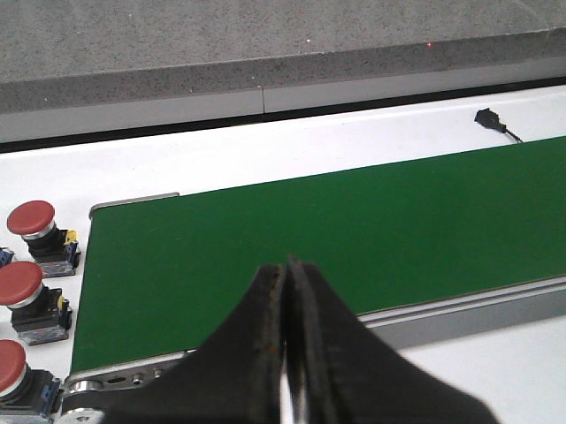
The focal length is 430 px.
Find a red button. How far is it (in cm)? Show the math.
Position in the image: (30, 218)
Edge pixels: (8, 217), (53, 217)
Size in the image = 53 − 8 = 45 px
Real size ≈ 3.7 cm
Depth = focal length × real size ÷ size in the image = 430 × 3.7 ÷ 45 = 35.4 cm
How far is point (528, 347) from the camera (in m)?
0.360
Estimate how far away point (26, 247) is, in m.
0.442
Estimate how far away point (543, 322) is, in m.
0.375
